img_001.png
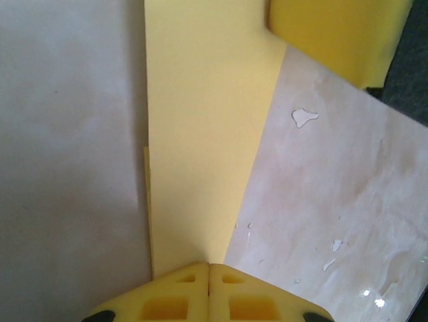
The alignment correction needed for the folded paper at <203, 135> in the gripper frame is 2 mm left and 43 mm up.
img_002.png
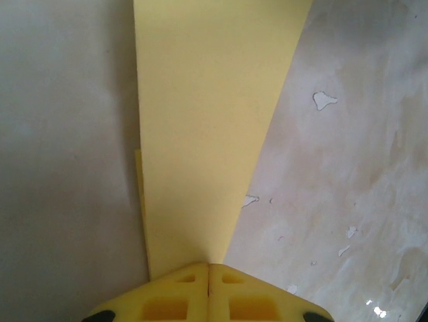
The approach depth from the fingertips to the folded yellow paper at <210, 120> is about 9 mm.
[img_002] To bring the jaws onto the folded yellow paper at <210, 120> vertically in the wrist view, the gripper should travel 48 mm up.
